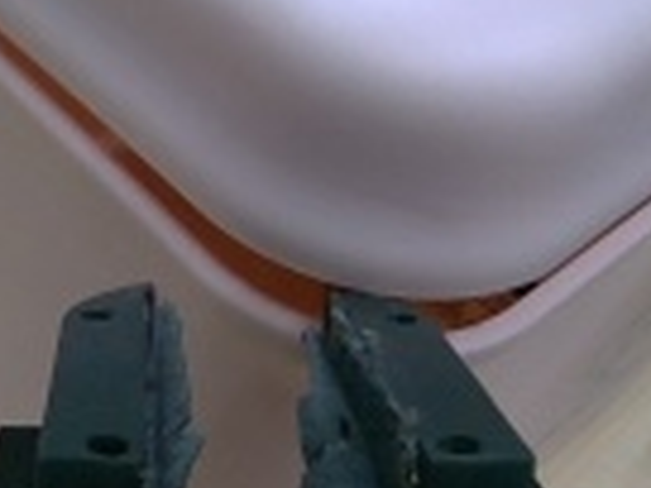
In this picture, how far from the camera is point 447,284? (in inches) 3.9 in.
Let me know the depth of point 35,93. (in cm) 11.9 cm.
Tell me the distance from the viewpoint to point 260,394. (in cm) 11.2 cm.
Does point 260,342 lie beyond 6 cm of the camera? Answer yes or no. Yes.
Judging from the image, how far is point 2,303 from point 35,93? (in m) 0.061 m.
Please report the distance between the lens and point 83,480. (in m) 0.073 m.
